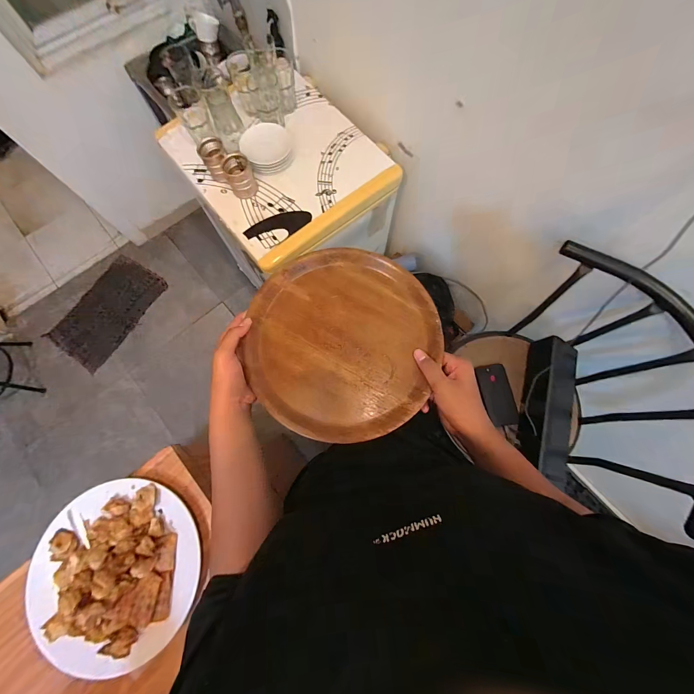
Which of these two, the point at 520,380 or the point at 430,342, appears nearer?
the point at 430,342

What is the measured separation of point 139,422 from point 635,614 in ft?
6.028

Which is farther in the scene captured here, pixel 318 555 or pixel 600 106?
pixel 600 106

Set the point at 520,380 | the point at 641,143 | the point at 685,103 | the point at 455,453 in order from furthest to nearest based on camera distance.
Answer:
the point at 520,380, the point at 641,143, the point at 685,103, the point at 455,453

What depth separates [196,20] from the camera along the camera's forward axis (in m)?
1.088

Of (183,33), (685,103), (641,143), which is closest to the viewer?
(685,103)

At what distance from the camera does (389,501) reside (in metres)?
0.441

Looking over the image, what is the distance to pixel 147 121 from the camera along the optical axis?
1.285m

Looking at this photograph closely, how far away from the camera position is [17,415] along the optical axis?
1455 millimetres

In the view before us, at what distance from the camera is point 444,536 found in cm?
39.8

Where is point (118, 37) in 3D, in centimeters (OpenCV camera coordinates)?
(-83.0, -112.7, 107.1)

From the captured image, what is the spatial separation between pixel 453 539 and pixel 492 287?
2.743 feet

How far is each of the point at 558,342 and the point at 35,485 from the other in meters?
2.247

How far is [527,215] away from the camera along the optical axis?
0.756 meters

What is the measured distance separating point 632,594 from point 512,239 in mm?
810

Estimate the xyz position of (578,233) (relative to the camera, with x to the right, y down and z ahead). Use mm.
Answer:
(542, -265, 690)

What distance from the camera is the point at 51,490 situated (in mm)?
1433

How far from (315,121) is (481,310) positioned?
2.753 feet

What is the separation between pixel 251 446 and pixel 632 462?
2.468 ft

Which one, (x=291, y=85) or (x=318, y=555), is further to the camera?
(x=291, y=85)

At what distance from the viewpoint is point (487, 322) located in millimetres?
1096

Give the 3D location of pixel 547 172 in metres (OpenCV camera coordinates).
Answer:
(0.463, -0.403, 0.679)

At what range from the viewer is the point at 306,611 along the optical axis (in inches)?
15.14
